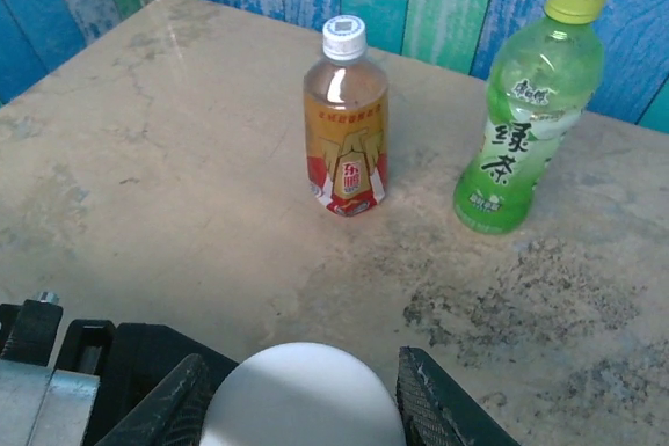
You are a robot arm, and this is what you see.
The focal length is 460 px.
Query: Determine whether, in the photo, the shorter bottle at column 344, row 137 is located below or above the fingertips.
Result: The shorter bottle at column 344, row 137 appears above the fingertips in the photo.
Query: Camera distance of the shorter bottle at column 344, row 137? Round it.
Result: Estimated at 36 cm.
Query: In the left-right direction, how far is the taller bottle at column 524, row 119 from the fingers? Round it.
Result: Looks like 15 cm to the right.
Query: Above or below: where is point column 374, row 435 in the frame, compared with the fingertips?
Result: Point column 374, row 435 appears below the fingertips in the frame.
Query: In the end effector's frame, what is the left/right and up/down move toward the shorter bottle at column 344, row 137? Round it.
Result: The alignment correction needed for the shorter bottle at column 344, row 137 in the gripper's own frame is 3 cm to the right and 3 cm down.
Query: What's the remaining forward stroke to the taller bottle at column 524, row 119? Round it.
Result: That'd be 23 cm.
